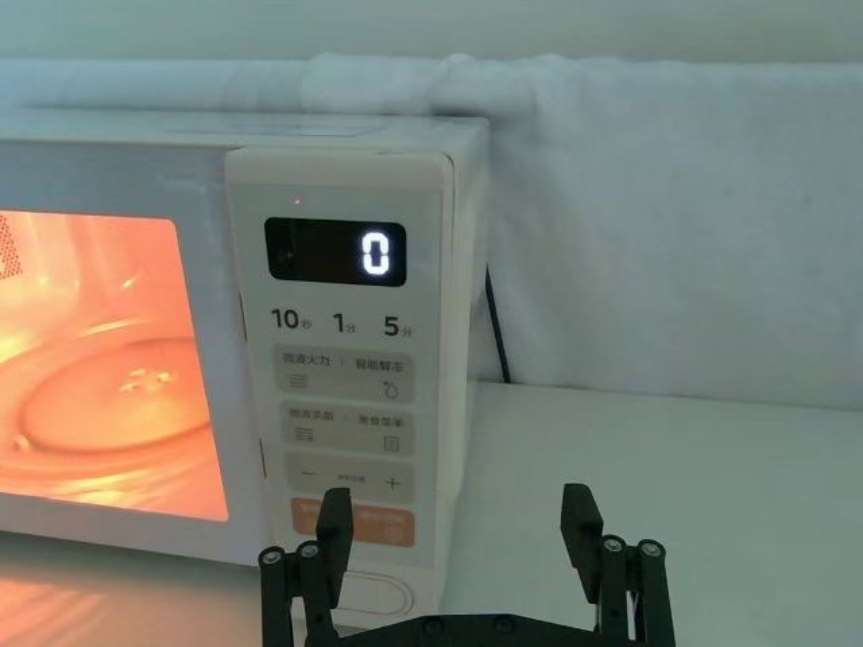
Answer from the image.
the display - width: 2.3 centimetres
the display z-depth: 19.1 centimetres
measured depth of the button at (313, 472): 23.5 centimetres
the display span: 5.1 centimetres
